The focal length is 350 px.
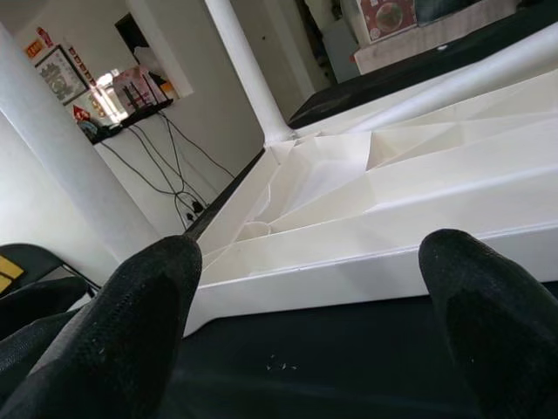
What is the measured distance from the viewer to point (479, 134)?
27.8cm

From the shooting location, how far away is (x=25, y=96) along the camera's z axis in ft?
0.723

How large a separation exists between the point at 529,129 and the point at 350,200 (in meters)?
0.133

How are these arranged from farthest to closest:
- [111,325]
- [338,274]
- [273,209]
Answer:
1. [273,209]
2. [338,274]
3. [111,325]

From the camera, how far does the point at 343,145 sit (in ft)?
1.342

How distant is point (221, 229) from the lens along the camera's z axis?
0.343m

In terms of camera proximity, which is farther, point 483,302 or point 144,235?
point 144,235

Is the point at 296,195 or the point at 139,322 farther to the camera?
the point at 296,195

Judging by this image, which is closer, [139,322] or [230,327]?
[139,322]

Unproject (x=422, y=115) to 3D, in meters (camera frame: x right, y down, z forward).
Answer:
(0.147, -0.090, 0.360)

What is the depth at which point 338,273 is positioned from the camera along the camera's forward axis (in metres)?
0.206

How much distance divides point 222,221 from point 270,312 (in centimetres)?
12.5

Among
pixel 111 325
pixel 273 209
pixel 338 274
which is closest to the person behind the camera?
pixel 111 325

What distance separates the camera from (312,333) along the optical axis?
0.224m

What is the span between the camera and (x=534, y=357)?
0.061 metres

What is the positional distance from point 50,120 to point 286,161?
0.841 ft

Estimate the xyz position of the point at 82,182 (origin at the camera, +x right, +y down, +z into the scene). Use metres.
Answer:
(-0.132, -0.015, 0.239)

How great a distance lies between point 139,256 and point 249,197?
1.042 feet

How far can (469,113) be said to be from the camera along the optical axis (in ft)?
1.084

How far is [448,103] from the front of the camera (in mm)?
373

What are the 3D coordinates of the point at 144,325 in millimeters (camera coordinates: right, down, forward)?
(-25, 23, 66)

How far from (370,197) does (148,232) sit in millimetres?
175

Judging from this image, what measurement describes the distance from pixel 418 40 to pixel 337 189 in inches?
40.13
